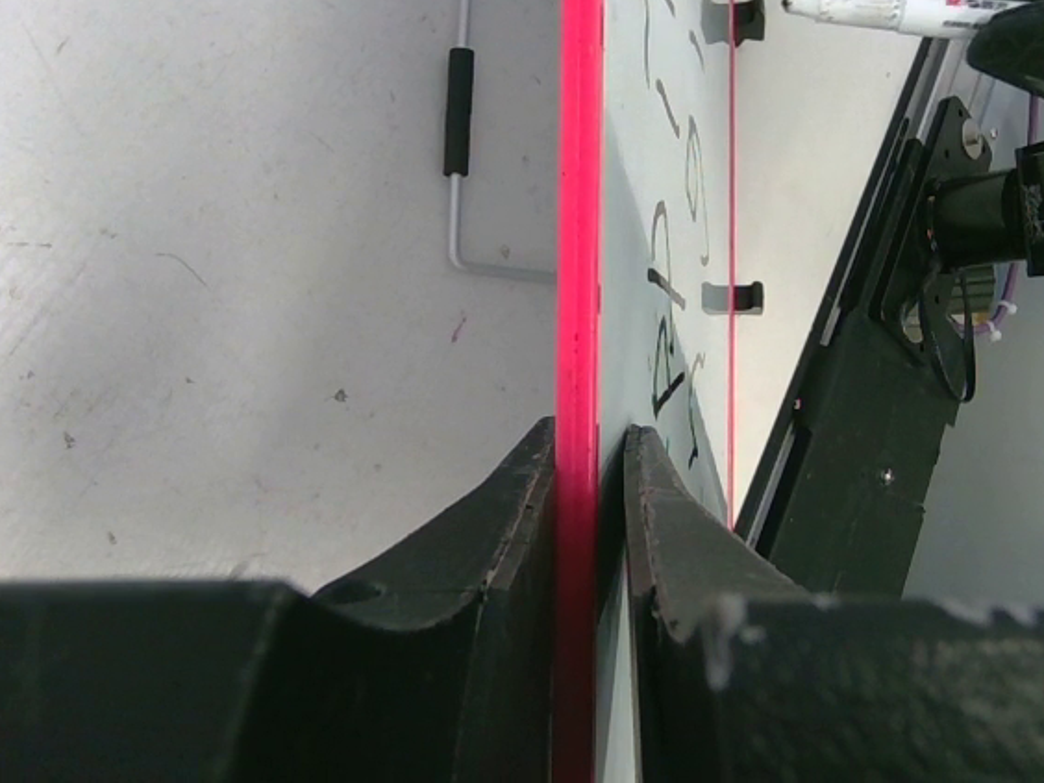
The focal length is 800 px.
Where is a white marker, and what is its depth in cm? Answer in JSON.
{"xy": [924, 15], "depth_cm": 20.1}
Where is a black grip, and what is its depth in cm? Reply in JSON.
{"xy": [461, 56], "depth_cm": 33.7}
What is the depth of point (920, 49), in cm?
57.5
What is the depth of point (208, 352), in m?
0.27
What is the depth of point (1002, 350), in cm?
63.0
